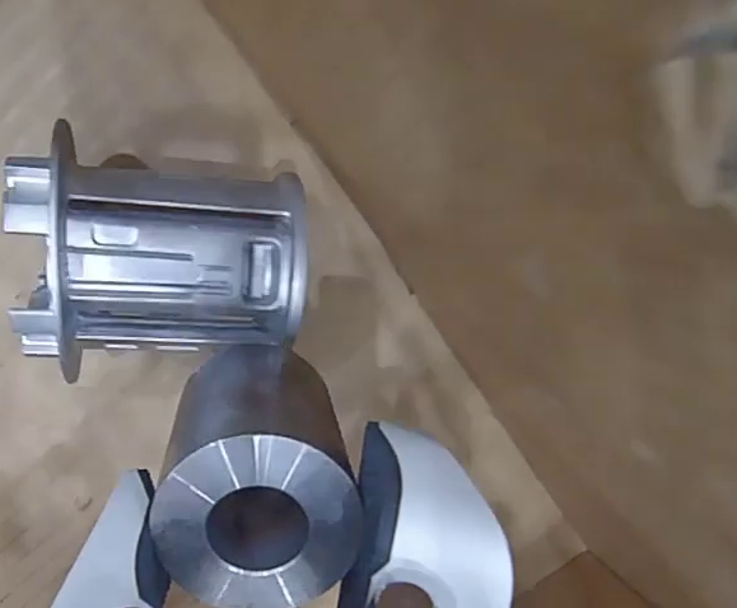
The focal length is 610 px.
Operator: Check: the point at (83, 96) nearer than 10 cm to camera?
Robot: No.
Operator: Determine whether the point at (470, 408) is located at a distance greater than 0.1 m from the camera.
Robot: Yes.
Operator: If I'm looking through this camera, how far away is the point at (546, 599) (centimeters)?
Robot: 21.3 cm, roughly.
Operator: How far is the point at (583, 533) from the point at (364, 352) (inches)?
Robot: About 3.9 in, straight-line.
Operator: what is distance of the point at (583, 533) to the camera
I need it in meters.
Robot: Somewhere near 0.209 m.
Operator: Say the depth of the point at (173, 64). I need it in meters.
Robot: Looks like 0.177 m.
